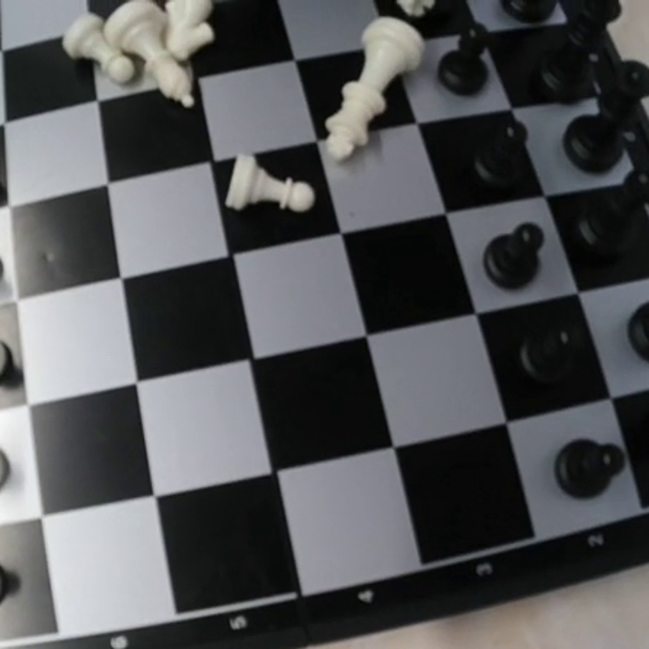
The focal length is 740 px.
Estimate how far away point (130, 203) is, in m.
0.218
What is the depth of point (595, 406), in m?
0.194
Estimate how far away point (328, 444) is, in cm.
19.5
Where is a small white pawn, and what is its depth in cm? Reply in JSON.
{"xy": [254, 185], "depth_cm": 20.6}
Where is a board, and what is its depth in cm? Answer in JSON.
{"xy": [270, 429], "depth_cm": 19.7}
